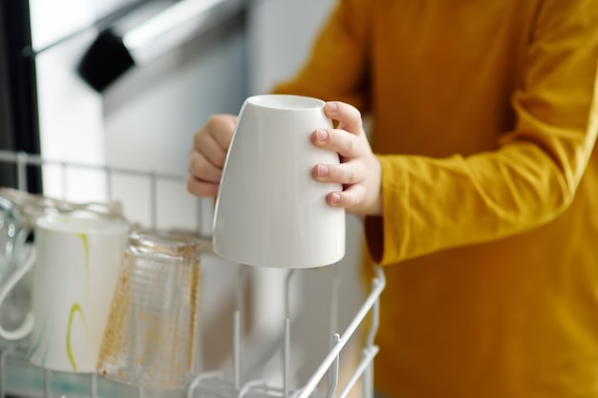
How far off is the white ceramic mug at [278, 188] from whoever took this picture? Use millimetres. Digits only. 694
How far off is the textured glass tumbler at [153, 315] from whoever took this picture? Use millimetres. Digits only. 755
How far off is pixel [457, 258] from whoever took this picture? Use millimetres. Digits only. 946
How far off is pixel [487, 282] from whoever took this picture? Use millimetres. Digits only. 938
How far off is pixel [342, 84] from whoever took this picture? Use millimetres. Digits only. 1012
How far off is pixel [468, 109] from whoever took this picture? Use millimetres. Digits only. 928
